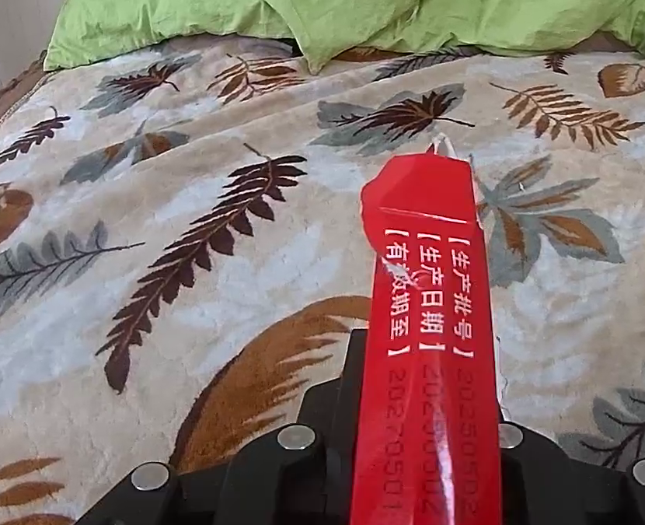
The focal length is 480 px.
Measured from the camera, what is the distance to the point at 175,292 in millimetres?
284

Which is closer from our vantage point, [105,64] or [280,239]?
[280,239]

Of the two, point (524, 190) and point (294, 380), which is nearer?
point (294, 380)

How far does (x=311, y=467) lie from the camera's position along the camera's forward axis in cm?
7.5

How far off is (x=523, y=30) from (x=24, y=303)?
64.0cm

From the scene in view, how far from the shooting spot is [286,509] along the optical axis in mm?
68

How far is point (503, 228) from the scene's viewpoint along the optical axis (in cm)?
30.7

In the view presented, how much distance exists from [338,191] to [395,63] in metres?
0.273

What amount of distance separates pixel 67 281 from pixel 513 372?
0.281 meters

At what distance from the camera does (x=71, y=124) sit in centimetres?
50.5

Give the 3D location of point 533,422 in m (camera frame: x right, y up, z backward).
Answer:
(0.093, -0.076, -0.196)

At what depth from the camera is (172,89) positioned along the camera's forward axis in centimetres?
53.0

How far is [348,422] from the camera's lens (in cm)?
7.9

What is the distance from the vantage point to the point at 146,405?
0.224 m

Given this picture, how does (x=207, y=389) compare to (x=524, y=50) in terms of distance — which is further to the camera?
(x=524, y=50)

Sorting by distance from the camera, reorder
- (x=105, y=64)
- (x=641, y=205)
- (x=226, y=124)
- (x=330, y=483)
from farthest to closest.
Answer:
(x=105, y=64) > (x=226, y=124) > (x=641, y=205) > (x=330, y=483)

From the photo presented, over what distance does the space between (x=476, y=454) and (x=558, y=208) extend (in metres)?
0.303

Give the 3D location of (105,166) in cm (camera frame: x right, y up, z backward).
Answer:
(-20.0, 8.1, -39.9)

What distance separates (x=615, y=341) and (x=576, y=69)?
454 mm

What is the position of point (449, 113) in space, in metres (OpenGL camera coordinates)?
(0.122, 0.144, -0.437)

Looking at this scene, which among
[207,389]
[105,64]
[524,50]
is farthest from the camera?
[105,64]

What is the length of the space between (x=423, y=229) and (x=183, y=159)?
13.48 inches

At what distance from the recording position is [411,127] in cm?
42.6
